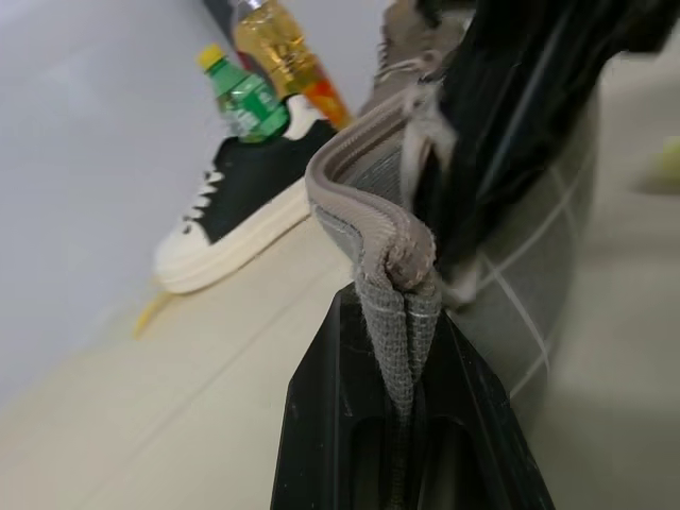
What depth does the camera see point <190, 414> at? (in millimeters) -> 276
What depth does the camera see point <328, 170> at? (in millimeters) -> 119
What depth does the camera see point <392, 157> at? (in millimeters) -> 121
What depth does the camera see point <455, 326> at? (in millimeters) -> 74
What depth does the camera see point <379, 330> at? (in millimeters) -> 63
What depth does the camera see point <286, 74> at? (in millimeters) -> 580
